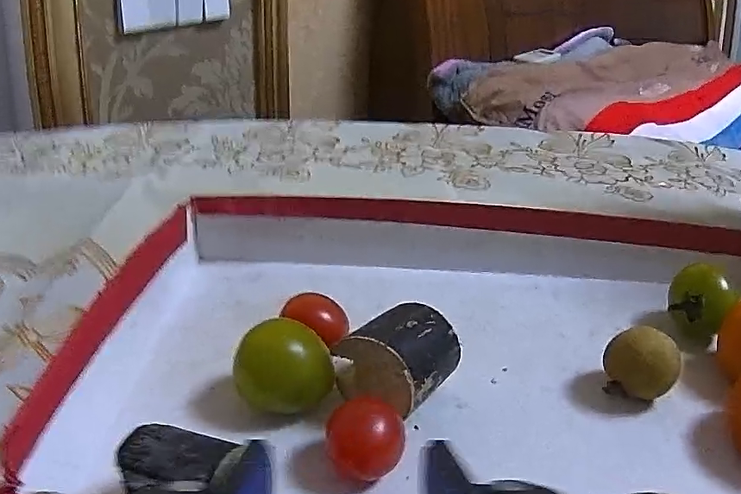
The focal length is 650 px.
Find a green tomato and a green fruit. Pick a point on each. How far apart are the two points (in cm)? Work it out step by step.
Green tomato: pixel (284, 367), depth ≈ 21.7 cm
Green fruit: pixel (643, 355), depth ≈ 22.6 cm
Offset in the image plane ≈ 13.3 cm
Depth offset = 22.6 - 21.7 = 0.9 cm
Distance = √(offset in the image plane² + depth offset²) = √(13.3² + 0.9²) = 13.3 cm
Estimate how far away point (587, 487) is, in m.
0.202
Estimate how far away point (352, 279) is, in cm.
31.3
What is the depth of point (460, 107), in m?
1.047
